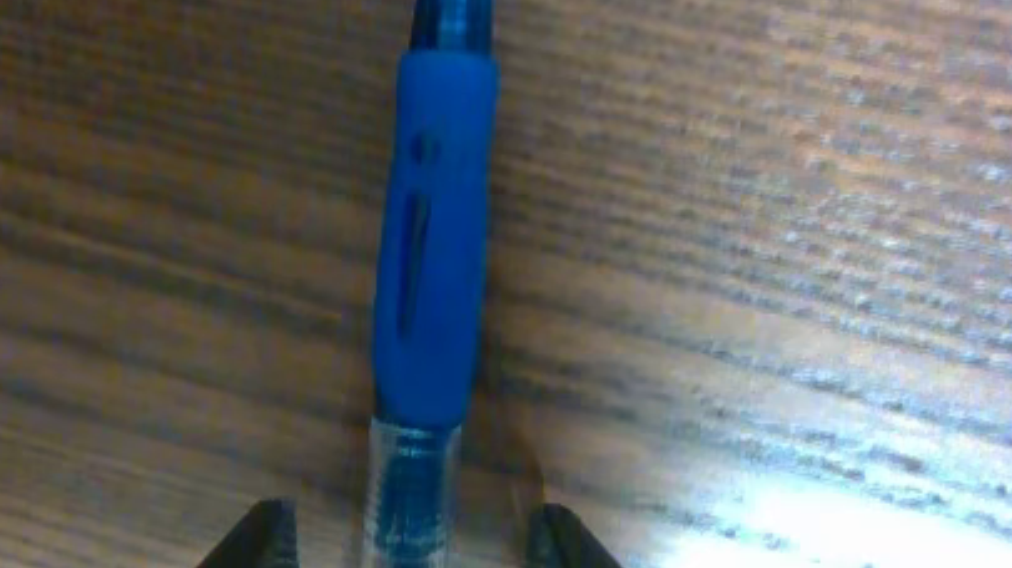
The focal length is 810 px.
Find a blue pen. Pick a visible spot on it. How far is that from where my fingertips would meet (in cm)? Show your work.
Where the fingertips would meet: at (412, 538), depth ≈ 9.5 cm
Blue pen: at (434, 215), depth ≈ 8.6 cm
Ahead = object depth - fingertip depth = 8.6 - 9.5 = -0.9 cm
Right of the fingertips ≈ 0.2 cm
Down from the fingertips ≈ -3.8 cm
Distance = sqrt(ahead^2 + right^2 + down^2) = sqrt((-0.9)^2 + 0.2^2 + (-3.8)^2) = 3.9 cm
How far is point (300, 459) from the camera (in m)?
0.102
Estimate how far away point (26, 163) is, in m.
0.103
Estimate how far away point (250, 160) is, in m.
0.099
